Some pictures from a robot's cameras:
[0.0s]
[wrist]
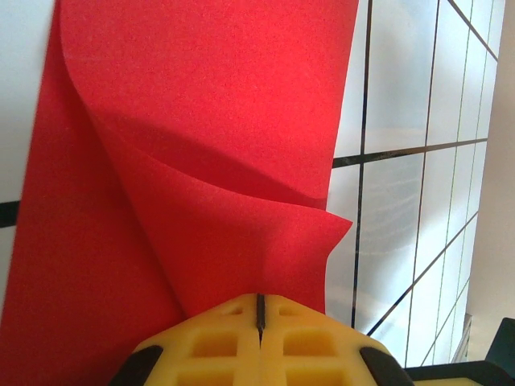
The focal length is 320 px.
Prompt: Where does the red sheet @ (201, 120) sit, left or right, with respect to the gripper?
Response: It's left for the red sheet @ (201, 120).

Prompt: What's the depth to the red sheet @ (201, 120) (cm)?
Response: Approximately 7.6 centimetres.

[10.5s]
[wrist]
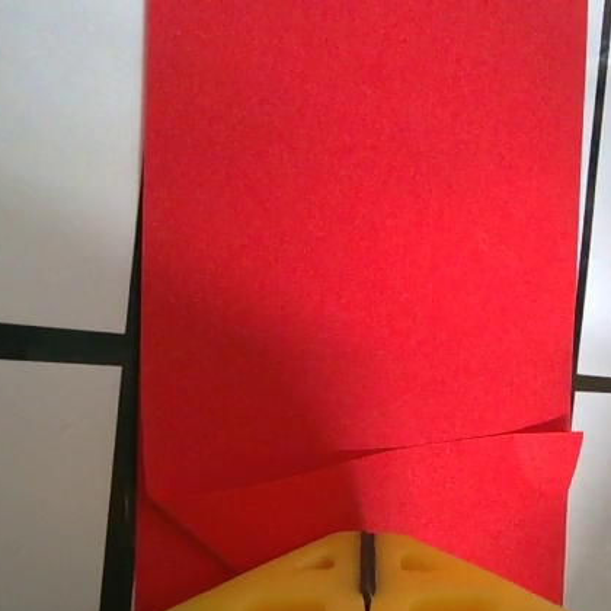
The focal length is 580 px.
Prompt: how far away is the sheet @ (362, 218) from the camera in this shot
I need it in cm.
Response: I'd estimate 9.2 centimetres.

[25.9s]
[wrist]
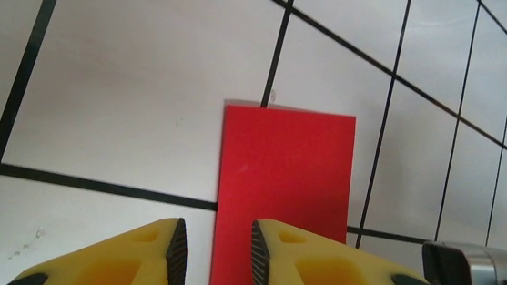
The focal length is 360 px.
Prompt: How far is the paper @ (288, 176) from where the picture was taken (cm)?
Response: Roughly 18.1 centimetres.

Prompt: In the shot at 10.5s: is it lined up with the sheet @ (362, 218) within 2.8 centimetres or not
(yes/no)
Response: No.

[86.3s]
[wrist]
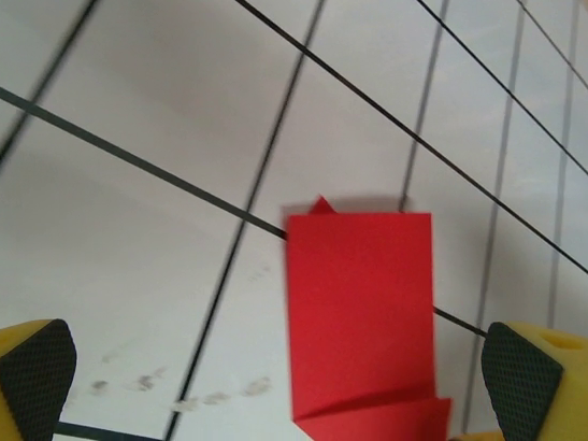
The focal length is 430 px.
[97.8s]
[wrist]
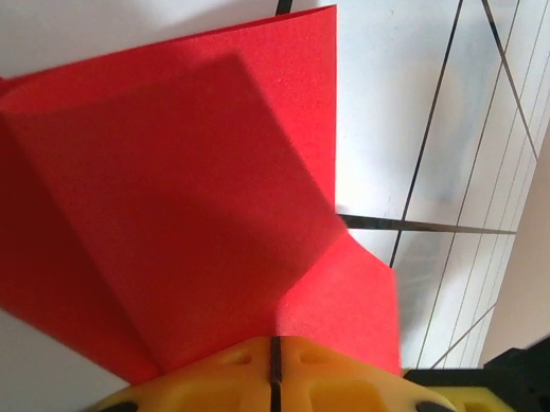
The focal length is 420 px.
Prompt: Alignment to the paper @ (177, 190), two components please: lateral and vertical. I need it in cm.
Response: About 1.5 centimetres left and 4.5 centimetres up.

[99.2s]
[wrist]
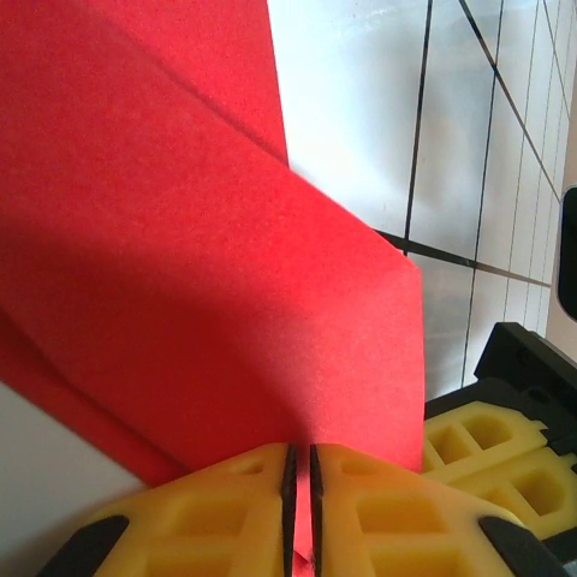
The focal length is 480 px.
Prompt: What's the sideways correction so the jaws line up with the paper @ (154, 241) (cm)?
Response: Roughly 2.1 centimetres left.

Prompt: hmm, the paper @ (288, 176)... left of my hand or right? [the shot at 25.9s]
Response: For the paper @ (288, 176), it's right.

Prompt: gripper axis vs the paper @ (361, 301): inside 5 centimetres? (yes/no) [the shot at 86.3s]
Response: No.

